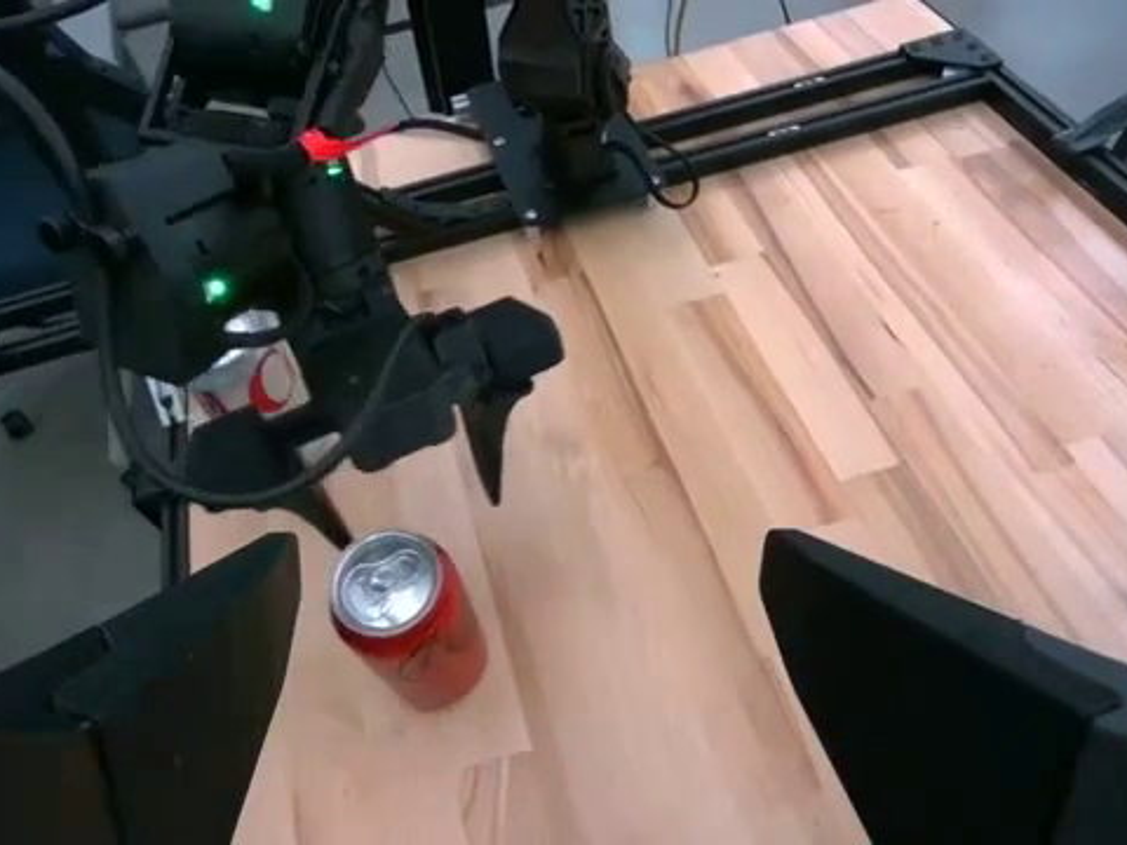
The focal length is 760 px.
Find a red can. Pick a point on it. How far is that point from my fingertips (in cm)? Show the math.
Where the fingertips would meet: at (540, 557), depth ≈ 10.9 cm
Red can: at (405, 613), depth ≈ 34.6 cm
Forward = object depth - fingertip depth = 34.6 - 10.9 = 23.7 cm
Right of the fingertips ≈ -3.9 cm
Down from the fingertips ≈ 6.6 cm
Distance = sqrt(forward^2 + right^2 + down^2) = sqrt(23.7^2 + (-3.9)^2 + 6.6^2) = 24.9 cm
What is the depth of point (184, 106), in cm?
29.7
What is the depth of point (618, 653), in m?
0.444
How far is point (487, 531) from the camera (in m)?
0.501
